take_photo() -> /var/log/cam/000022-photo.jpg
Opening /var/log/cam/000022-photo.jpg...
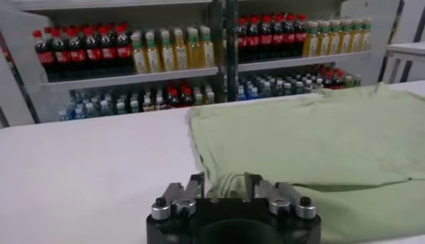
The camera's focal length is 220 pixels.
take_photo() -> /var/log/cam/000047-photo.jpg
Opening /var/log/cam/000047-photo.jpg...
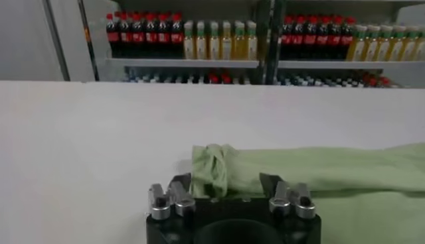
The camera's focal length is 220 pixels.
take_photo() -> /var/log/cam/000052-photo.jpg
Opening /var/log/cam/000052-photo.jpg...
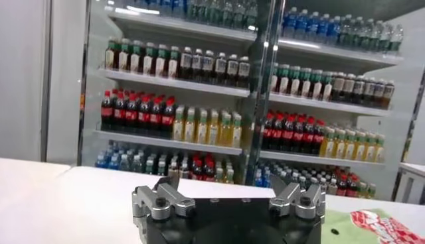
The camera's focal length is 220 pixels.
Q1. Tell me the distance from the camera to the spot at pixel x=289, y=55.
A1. Approx. 154.1 centimetres.

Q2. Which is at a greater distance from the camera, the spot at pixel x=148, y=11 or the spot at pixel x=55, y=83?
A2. The spot at pixel x=55, y=83.

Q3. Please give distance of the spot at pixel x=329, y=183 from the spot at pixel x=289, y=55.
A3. Approx. 91.7 centimetres.

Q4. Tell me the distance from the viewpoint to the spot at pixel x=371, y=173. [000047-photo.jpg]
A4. Approx. 28.2 centimetres.

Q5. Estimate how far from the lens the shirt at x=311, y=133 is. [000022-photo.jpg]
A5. Approx. 39.6 centimetres.

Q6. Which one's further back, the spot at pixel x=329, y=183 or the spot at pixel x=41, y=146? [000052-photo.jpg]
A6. The spot at pixel x=41, y=146.

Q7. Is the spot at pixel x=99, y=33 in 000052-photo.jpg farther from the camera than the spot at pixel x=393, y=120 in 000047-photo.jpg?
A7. Yep.

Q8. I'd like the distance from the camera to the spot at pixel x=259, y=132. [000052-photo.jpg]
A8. Approx. 126.3 centimetres.

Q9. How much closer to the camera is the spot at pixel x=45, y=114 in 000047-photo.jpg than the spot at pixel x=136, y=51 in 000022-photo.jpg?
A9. 67.8 centimetres.

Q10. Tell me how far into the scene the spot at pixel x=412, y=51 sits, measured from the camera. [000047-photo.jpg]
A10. Approx. 126.2 centimetres.

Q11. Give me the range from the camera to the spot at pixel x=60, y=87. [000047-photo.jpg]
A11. Approx. 56.8 centimetres.

